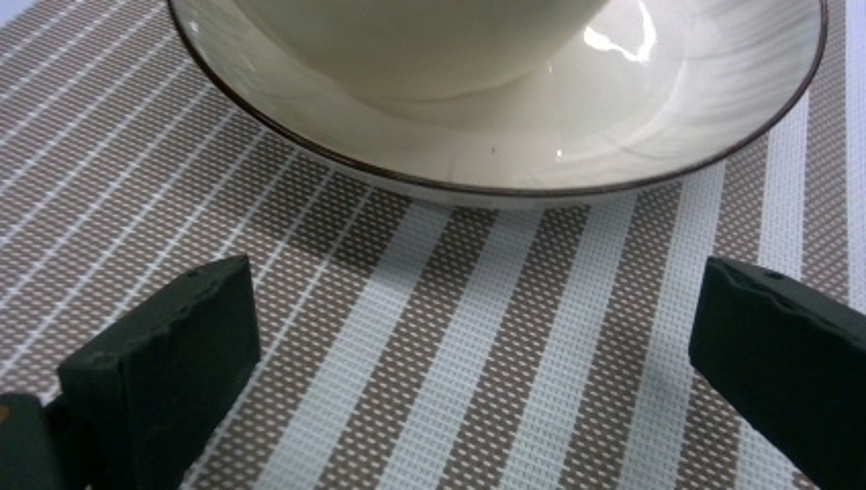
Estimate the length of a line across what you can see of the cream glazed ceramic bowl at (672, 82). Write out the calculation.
Actual size ~ 12.2 cm
Edges: (237, 104), (793, 104)
Size in pixels = 793 - 237 = 556 px
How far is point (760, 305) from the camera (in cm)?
6.9
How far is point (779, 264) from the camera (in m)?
0.12
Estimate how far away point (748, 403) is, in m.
0.07
